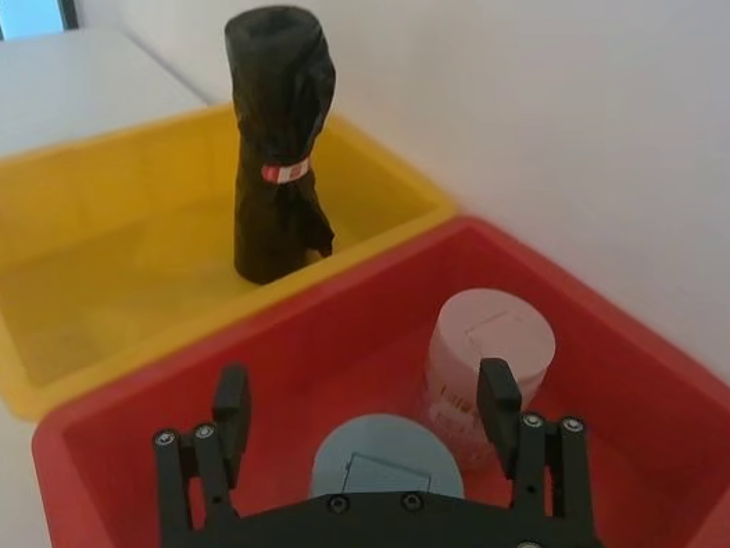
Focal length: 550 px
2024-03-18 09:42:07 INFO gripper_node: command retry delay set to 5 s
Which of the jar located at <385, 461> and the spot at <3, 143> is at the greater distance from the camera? The spot at <3, 143>.
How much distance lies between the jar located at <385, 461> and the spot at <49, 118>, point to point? 443 millimeters.
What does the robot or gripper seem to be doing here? Picking or sorting items between bins
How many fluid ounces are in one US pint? 16 US fluid ounces
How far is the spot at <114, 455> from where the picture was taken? 211 millimeters.
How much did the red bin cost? I can't tell the red bin's price from a photo.
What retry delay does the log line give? The log line gives a retry delay of 5 s.
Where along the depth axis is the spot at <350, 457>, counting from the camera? 177 millimeters.
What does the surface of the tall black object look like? Wrinkled and slightly shiny
